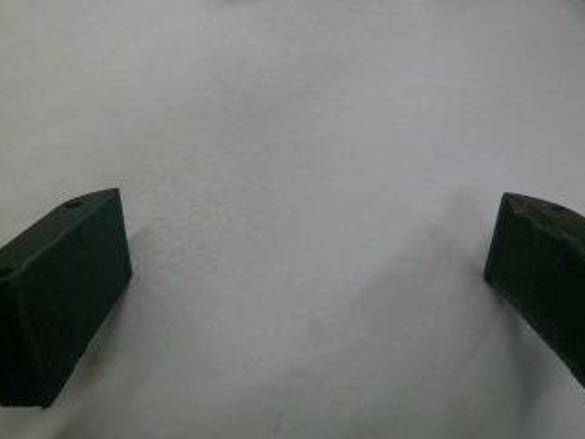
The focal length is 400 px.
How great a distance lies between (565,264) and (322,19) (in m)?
0.110

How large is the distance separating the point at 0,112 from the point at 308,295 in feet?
0.344

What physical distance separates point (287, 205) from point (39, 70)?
9.1 cm

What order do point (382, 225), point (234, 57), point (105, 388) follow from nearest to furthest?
point (105, 388) < point (382, 225) < point (234, 57)

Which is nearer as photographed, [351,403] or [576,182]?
[351,403]

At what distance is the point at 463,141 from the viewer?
120 millimetres

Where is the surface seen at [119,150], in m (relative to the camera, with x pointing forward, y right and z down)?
(0.112, -0.049, -0.020)

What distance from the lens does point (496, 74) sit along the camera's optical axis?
0.132 meters

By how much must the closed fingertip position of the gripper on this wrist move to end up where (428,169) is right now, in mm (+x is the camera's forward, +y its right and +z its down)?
(3, 32, -17)

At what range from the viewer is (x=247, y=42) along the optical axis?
132 millimetres

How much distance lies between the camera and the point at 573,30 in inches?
5.65

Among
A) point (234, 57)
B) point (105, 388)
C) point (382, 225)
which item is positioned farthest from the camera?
point (234, 57)

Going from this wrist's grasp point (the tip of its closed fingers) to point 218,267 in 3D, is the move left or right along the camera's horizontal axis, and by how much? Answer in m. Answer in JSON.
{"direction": "left", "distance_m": 0.026}

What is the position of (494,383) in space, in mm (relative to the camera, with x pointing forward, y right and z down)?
(91, 46, 38)

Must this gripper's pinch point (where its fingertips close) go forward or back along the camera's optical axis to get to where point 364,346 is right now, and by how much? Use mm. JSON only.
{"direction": "back", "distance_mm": 19}

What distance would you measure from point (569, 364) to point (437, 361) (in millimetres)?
28

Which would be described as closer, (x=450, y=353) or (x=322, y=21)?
(x=450, y=353)

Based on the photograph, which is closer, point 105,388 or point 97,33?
point 105,388

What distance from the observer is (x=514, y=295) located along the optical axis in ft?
0.272

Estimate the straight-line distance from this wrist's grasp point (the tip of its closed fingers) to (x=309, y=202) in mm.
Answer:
8

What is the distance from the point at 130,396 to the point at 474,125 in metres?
0.120

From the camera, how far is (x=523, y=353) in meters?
0.095

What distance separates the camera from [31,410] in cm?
8.2

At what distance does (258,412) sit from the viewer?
0.283 ft

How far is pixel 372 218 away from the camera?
0.107 meters

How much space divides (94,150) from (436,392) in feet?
0.356

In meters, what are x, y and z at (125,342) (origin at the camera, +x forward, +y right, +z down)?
(0.091, -0.039, 0.029)
